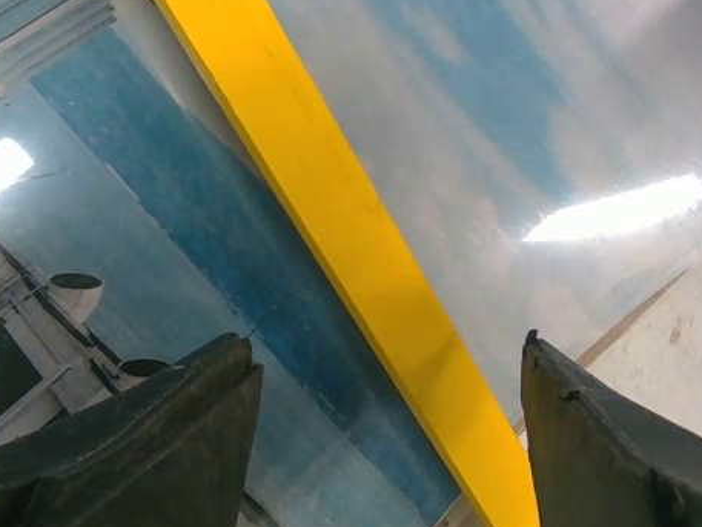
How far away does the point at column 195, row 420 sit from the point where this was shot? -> around 11.0 cm
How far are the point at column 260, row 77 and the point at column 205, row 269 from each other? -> around 4.8 cm
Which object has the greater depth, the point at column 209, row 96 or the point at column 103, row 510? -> the point at column 209, row 96
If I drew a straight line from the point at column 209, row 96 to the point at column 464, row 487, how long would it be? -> around 12.2 cm
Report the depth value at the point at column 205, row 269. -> around 16.6 cm
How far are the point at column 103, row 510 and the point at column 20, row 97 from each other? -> around 10.5 cm
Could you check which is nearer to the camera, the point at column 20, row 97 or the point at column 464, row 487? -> the point at column 20, row 97
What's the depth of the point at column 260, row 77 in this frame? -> around 15.4 cm
